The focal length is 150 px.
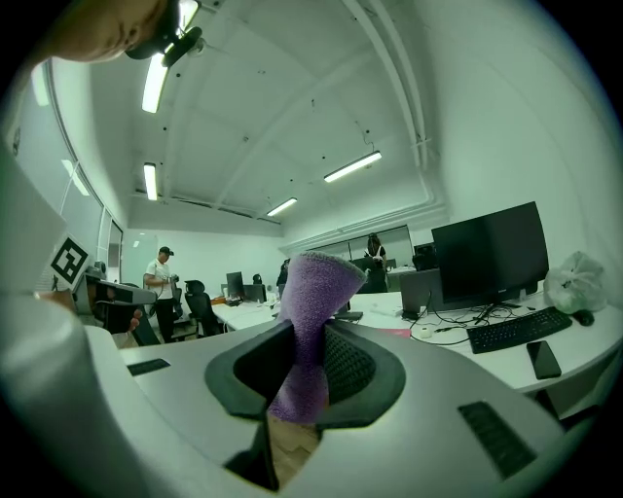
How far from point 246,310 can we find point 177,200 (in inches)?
161.12

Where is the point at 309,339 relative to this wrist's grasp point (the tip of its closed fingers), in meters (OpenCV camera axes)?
(0.007, 0.011, -0.016)

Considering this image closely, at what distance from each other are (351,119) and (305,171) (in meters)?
1.625

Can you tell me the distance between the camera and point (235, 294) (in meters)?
2.114

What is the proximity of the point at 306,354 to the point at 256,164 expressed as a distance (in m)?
3.597

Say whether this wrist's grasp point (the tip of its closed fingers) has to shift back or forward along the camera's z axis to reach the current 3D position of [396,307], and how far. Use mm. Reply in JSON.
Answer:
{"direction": "forward", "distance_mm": 742}

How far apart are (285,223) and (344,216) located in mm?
2632

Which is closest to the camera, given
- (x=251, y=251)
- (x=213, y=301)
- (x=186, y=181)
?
(x=213, y=301)

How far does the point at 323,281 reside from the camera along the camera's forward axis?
0.096m

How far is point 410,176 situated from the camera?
2.804 m

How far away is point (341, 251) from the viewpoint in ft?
15.223

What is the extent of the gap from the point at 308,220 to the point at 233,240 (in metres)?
2.558

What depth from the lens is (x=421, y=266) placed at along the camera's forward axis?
2.335m

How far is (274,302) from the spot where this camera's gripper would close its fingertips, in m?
1.595

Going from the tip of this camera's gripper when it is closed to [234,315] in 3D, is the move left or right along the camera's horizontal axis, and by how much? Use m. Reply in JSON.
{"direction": "left", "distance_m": 0.754}

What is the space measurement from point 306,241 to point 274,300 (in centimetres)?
337.4

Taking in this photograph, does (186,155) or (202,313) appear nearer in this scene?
(202,313)

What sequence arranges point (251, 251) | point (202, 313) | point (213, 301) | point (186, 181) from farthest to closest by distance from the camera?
point (251, 251), point (186, 181), point (213, 301), point (202, 313)

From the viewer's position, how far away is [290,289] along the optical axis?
0.102 meters

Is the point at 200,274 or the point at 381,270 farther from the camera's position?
the point at 200,274

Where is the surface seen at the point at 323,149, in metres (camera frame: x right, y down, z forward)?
(0.288, -2.009, 2.715)

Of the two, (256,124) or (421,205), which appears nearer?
(256,124)

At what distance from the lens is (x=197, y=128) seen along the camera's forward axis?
5.652 feet

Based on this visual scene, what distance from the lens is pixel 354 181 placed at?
3668 millimetres

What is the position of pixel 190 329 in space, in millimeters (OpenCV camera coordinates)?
(-2797, 1948, 2610)

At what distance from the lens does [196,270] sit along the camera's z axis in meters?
3.331

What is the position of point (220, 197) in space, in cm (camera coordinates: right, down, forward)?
(-251.9, -136.8, 367.8)
